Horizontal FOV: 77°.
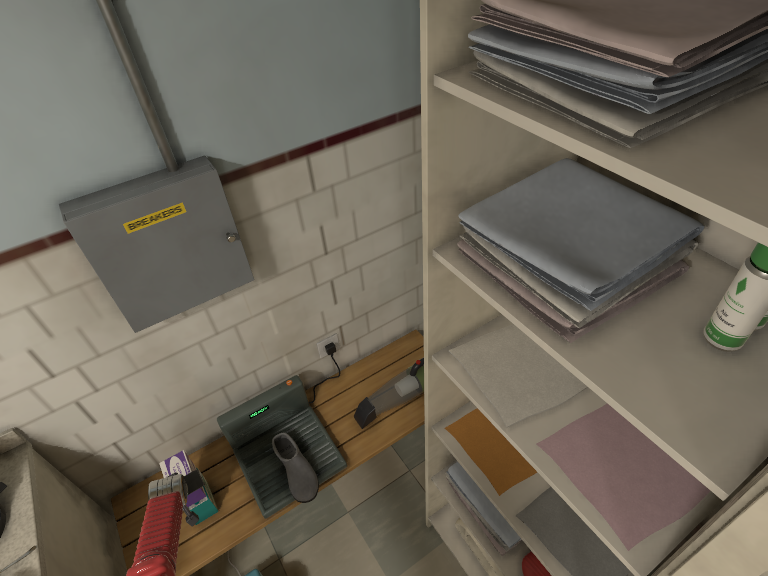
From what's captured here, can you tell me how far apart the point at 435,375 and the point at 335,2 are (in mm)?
909

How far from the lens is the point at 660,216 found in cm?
78.9

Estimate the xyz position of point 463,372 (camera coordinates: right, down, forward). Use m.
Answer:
(0.181, 0.193, 1.104)

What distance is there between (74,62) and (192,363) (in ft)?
2.840

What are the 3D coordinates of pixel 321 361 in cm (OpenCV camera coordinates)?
(-23.5, 27.6, 181.9)

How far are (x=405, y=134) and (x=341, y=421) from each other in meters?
1.007

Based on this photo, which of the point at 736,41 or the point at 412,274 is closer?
the point at 736,41

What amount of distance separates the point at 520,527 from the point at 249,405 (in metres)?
0.916

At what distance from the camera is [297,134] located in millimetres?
1236

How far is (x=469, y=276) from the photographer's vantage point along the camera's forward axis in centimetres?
86.0

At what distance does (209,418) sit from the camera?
1.654m

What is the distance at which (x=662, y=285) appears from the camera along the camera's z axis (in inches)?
31.76

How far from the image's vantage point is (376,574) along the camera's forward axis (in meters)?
1.787

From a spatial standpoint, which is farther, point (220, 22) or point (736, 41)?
point (220, 22)

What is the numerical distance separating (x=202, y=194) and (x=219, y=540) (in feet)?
3.459

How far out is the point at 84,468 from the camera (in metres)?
1.471

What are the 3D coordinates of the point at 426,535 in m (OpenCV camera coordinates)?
(0.164, 0.957, 1.872)

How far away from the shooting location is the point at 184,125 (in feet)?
3.517

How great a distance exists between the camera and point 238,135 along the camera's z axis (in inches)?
45.37

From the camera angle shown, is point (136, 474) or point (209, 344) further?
point (136, 474)

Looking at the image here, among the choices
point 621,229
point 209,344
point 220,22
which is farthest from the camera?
point 209,344

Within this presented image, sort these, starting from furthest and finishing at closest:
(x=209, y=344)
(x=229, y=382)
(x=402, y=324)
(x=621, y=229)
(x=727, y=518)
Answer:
1. (x=402, y=324)
2. (x=229, y=382)
3. (x=209, y=344)
4. (x=621, y=229)
5. (x=727, y=518)

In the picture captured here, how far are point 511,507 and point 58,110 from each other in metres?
1.318
